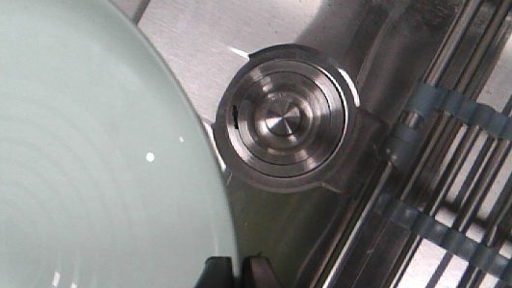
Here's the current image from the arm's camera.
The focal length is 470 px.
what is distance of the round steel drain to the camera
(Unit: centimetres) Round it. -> about 42 centimeters
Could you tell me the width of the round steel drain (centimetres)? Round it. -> about 11 centimeters
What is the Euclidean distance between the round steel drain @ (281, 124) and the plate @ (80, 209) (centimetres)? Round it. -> about 28 centimeters
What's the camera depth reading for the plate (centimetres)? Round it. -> about 16 centimeters
